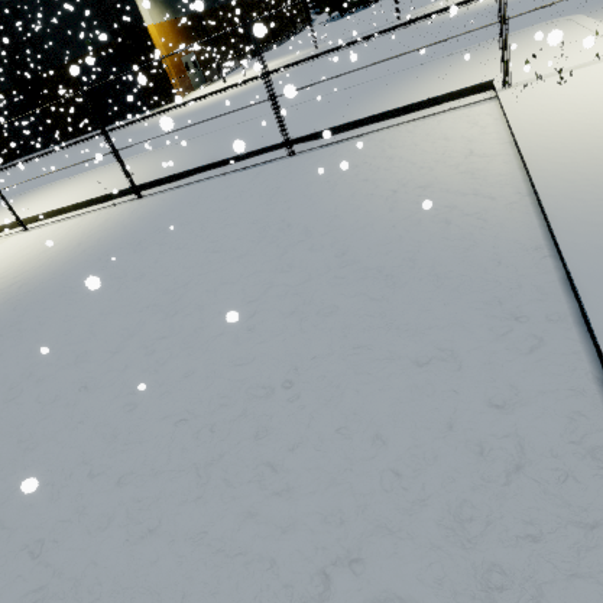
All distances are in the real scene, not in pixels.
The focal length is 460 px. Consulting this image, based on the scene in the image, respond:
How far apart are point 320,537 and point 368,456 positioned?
2.50 feet

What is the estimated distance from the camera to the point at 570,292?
180 inches

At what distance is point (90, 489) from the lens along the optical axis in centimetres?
438

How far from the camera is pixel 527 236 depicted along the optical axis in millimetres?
5677

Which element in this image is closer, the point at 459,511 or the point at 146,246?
the point at 459,511

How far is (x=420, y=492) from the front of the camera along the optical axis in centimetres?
326

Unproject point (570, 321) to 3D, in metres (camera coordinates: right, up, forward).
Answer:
(2.46, -0.21, 4.24)

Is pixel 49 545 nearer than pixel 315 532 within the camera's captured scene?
No

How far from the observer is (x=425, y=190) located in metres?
7.85

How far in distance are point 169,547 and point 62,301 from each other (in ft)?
22.8

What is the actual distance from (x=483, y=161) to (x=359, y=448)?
616 cm

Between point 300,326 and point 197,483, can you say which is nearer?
point 197,483

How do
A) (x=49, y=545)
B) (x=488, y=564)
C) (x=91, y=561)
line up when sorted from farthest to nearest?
(x=49, y=545)
(x=91, y=561)
(x=488, y=564)

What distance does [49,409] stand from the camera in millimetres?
5884

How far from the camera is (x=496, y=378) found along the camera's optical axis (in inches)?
155

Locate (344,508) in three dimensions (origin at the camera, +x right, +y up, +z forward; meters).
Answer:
(0.33, -1.56, 3.33)

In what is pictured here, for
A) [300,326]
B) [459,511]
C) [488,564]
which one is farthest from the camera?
[300,326]

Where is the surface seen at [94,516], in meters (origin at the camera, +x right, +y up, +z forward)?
(-1.89, -1.98, 4.05)

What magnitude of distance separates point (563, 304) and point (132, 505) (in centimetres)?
445

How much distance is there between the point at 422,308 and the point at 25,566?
4.55 m

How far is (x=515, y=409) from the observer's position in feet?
11.8

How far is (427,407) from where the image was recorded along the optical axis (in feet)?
12.8

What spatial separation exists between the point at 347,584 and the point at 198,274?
6.03m
